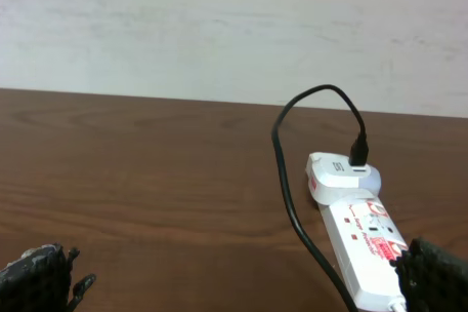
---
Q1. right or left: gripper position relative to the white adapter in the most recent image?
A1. left

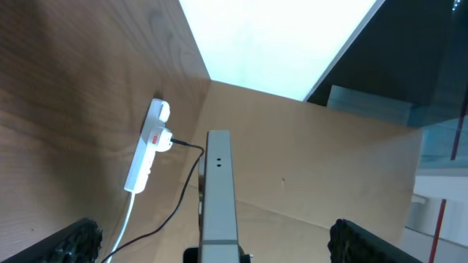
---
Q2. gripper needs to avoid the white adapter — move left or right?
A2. right

